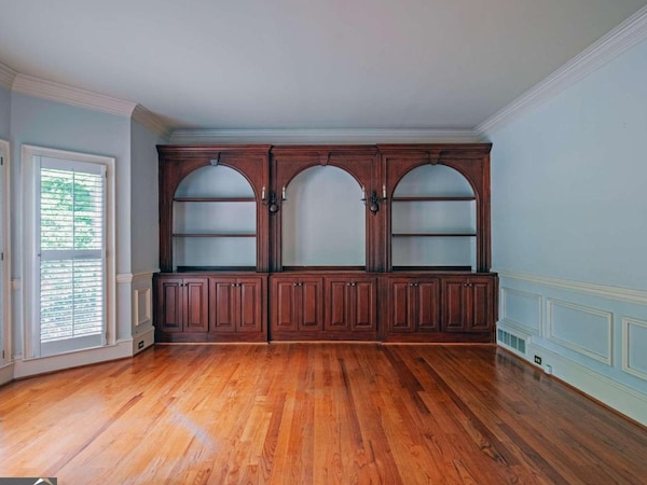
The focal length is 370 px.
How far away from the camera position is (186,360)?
4.13 metres

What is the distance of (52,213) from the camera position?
3.67 meters

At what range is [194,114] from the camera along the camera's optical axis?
14.9 ft

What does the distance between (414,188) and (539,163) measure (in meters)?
1.71

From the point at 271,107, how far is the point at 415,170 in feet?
7.31

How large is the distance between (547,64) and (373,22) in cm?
173

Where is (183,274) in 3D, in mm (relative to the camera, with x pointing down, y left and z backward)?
(412, 1803, -4773)

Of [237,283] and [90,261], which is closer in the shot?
[90,261]

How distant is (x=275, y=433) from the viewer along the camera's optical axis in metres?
2.50

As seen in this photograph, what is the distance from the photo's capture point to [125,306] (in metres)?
4.21

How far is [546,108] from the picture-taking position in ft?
12.2

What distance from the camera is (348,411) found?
2.84 meters

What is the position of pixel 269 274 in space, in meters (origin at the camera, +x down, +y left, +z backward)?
(0.42, 0.71, -4.82)

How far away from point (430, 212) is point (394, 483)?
12.6 ft

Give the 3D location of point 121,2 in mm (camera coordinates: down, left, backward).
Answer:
(-1538, 1296, -2380)

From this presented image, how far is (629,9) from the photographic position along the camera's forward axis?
2.44 m

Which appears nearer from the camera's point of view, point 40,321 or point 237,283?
point 40,321

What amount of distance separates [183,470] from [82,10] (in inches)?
117

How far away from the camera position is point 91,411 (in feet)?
9.42

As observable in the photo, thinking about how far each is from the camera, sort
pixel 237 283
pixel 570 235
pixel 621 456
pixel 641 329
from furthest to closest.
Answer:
pixel 237 283, pixel 570 235, pixel 641 329, pixel 621 456

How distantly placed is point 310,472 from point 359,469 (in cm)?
28

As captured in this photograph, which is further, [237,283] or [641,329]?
[237,283]

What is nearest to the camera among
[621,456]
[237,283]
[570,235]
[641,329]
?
[621,456]
